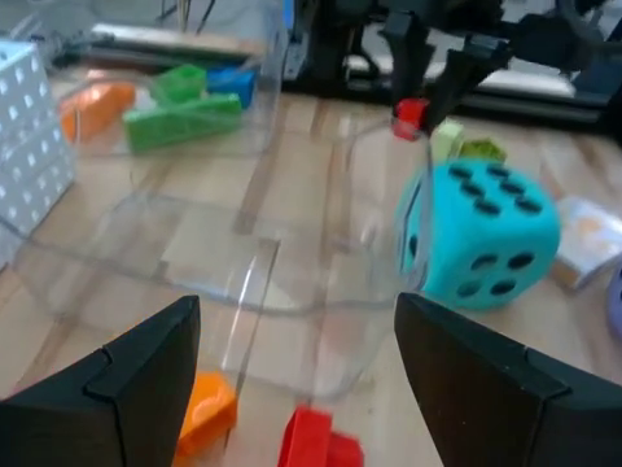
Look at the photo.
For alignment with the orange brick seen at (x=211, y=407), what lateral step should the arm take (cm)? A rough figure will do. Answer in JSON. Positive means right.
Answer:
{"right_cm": -4}
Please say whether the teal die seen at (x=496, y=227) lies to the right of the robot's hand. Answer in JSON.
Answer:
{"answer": true}
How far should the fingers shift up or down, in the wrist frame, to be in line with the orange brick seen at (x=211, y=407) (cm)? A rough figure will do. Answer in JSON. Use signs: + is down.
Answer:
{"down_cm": 10}
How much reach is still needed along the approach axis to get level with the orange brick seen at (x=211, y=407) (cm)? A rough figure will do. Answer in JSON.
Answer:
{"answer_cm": 8}
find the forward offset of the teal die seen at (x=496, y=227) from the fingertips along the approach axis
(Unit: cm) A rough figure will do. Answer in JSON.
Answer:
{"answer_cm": 15}
